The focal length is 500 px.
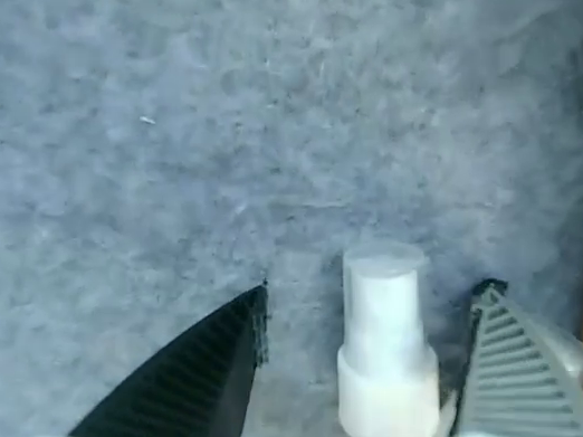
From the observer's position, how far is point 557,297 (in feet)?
0.390

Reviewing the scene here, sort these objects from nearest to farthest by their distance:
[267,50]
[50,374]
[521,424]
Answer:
[521,424] < [267,50] < [50,374]

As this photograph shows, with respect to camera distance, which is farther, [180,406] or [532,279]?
[532,279]

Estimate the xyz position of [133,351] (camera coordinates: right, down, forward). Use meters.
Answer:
(-0.040, 0.034, 0.127)

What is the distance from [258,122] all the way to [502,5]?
2.09 inches

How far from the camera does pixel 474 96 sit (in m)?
0.106

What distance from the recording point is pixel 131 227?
0.384ft

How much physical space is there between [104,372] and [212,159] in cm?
6.4

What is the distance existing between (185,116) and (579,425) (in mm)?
92

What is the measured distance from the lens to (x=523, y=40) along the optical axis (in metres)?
0.102

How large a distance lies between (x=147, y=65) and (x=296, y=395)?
0.087 m

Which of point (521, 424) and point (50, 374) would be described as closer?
point (521, 424)

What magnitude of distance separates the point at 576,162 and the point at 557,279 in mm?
27

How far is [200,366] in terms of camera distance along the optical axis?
102 millimetres

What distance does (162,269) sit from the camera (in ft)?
0.394

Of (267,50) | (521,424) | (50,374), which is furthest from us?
(50,374)

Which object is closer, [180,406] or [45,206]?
[180,406]

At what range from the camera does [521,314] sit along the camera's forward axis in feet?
0.356

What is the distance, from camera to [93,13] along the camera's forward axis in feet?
0.338

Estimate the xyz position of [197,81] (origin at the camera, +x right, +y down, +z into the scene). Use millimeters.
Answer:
(-20, -29, 106)

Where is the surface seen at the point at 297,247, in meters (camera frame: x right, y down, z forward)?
(0.001, 0.007, 0.117)

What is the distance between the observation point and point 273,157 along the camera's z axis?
0.111 meters

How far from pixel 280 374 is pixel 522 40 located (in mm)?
93
